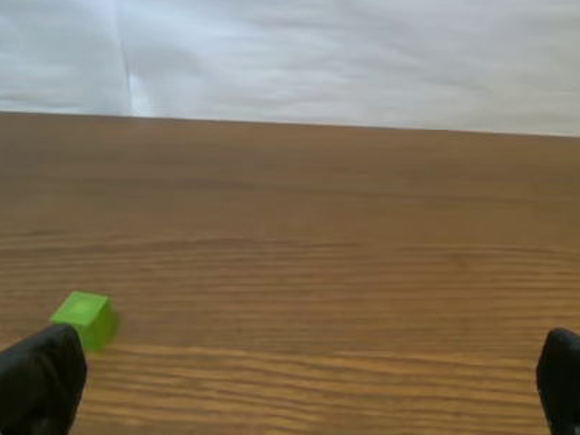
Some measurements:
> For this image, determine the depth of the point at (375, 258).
About 397 mm
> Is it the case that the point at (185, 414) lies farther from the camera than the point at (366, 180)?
No
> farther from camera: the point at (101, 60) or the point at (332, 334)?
The point at (101, 60)
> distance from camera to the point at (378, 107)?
About 612 mm
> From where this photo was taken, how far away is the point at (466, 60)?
About 569 mm
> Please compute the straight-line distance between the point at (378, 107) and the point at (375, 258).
About 284 mm
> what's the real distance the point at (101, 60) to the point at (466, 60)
About 462 mm
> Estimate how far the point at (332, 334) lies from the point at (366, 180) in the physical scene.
About 226 mm
